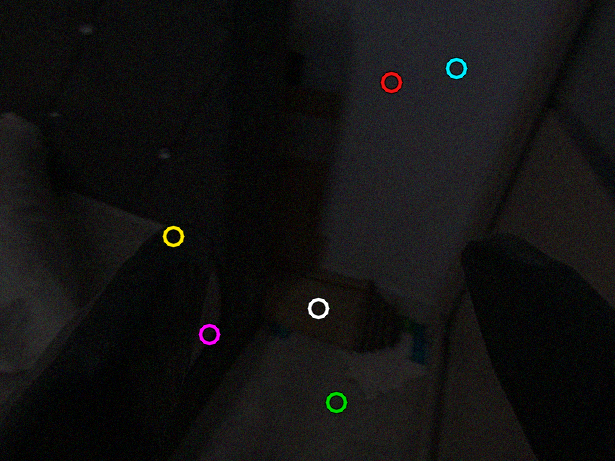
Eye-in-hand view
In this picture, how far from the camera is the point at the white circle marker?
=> around 40.4 inches
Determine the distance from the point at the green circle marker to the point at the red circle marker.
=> around 28.7 inches
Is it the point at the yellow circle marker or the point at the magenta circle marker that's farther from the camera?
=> the point at the magenta circle marker
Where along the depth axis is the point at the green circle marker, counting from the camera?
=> around 34.3 inches
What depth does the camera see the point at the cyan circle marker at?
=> around 32.0 inches
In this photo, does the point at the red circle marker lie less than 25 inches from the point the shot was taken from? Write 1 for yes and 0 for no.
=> 0
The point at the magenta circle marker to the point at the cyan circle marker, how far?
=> around 29.2 inches
